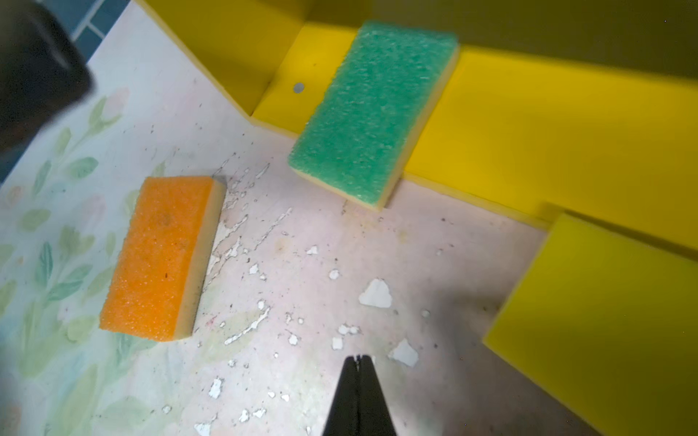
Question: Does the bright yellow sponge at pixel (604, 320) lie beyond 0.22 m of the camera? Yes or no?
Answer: no

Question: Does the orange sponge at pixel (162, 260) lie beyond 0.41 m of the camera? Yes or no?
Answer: no

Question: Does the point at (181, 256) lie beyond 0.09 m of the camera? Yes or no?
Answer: yes

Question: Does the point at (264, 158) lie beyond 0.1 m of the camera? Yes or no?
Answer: yes

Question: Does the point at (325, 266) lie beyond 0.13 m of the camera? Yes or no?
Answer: yes

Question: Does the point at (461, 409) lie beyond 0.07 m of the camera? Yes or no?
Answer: yes

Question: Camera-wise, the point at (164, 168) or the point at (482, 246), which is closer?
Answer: the point at (482, 246)

